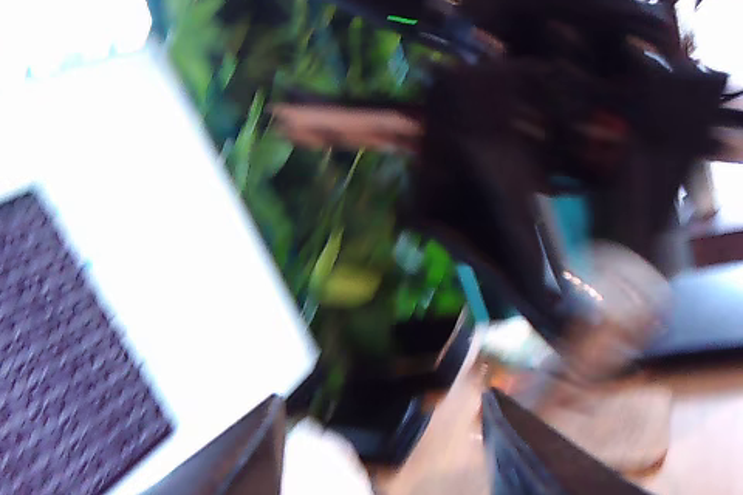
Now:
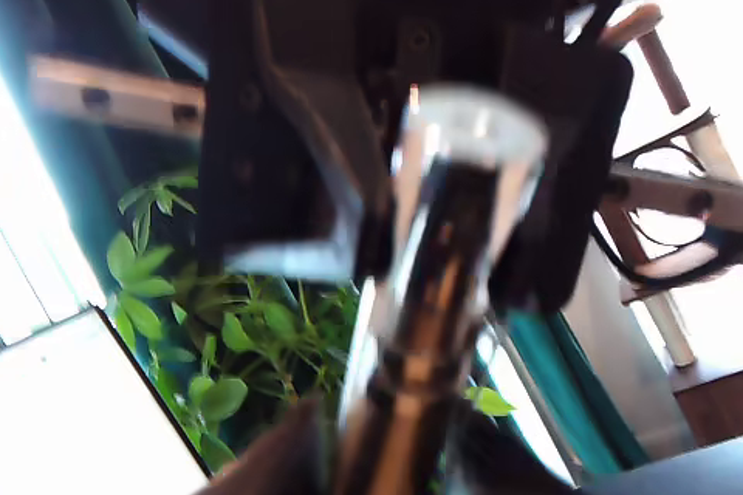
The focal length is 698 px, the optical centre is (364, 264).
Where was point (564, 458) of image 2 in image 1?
hidden
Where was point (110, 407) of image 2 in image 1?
[166, 137]
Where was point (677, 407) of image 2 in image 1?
[688, 253]
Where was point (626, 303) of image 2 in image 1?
hidden
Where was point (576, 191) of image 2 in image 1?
moved
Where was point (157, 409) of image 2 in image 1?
[208, 148]
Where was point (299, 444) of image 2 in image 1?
on the gripper
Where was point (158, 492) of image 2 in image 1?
[206, 223]
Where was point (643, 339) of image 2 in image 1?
hidden
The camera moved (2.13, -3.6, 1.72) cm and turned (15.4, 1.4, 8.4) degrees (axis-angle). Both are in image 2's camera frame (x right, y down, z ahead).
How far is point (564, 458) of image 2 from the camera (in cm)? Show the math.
Match in image 1: hidden, so can't triangulate
Depth: about 226.5 cm
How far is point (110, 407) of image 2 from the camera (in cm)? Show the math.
Match in image 1: (166, 137)
Lens distortion: small
Corrected for the turn = (166, 137) rotated by (-15.4, -1.4, -8.4) degrees = (146, 357)
Parallax in y = 357 - 407 = -50 px
Pixels from centre = 357 - 264 = 93 px
Depth = (focal length * move down - pixels from centre * move ahead) / parallax = (698 * (-3.6) - 93 * 1.72) / (-50) = (-2512.8 - 159.96) / (-50) = -2672.76 / (-50) = 53.5 cm
